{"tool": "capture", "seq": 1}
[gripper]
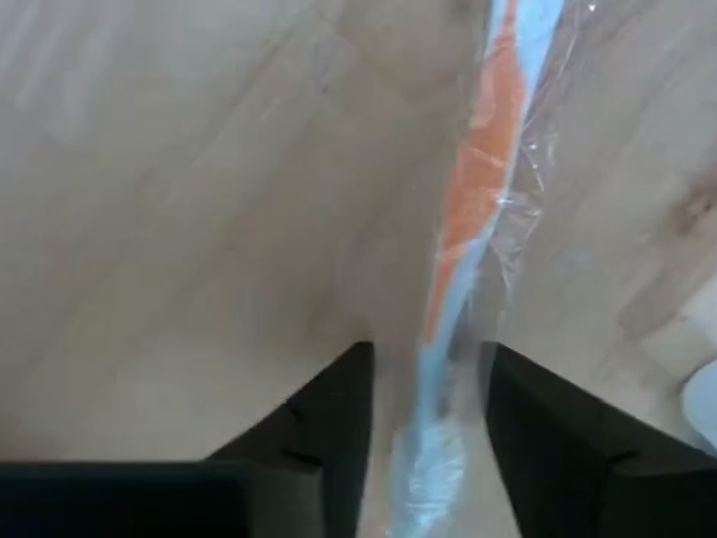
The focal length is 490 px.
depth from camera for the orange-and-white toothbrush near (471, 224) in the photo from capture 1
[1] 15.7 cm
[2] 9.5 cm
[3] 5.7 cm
2
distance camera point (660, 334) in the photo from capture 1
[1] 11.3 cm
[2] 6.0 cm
1
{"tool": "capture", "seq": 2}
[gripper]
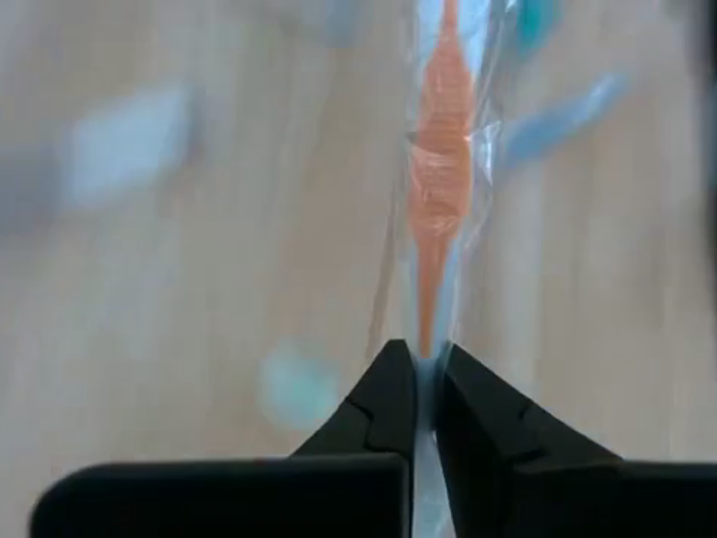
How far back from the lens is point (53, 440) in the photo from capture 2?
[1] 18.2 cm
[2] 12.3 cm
1
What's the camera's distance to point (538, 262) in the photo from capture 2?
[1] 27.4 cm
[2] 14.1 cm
1
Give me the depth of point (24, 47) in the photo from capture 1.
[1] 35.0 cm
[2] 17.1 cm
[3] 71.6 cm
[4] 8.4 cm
4
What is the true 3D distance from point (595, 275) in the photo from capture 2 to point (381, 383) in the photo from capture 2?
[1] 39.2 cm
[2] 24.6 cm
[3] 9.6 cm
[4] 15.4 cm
2
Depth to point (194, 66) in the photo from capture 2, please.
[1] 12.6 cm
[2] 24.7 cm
2
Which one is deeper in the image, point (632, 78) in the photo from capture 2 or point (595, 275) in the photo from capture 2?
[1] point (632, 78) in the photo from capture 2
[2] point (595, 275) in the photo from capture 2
1
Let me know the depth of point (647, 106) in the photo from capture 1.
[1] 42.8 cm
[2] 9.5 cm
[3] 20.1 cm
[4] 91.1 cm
2
